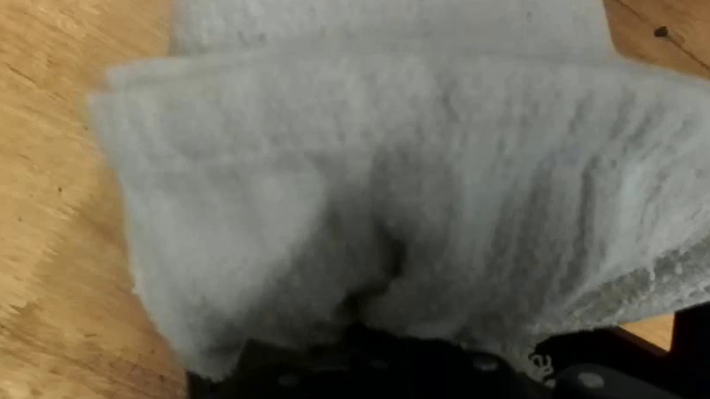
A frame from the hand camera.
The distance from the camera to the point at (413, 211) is 15.5 cm.
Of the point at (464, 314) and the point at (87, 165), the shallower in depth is the point at (464, 314).
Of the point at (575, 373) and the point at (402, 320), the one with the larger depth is the point at (402, 320).
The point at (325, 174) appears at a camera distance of 15.6 cm.
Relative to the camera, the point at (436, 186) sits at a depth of 15.4 cm.
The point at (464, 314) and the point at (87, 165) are 16.5 cm apart.
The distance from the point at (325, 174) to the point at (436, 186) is 2.6 cm.
